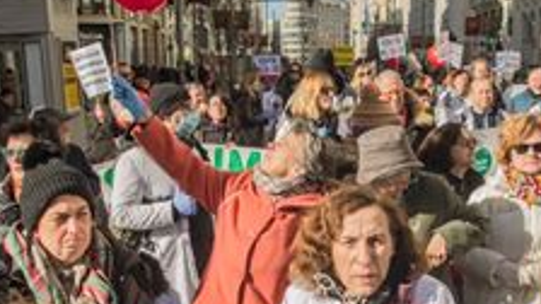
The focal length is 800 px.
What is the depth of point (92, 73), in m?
4.633
